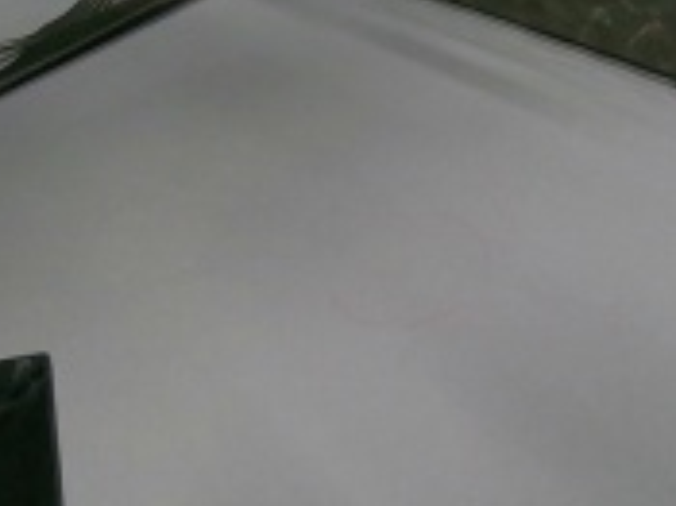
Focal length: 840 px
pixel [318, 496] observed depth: 16.0cm
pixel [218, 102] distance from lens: 28.4cm
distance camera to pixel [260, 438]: 17.4cm
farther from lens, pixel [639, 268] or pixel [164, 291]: pixel [164, 291]
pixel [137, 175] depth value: 26.2cm
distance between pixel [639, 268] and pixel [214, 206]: 11.7cm
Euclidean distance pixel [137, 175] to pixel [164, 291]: 5.8cm
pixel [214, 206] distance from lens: 24.0cm
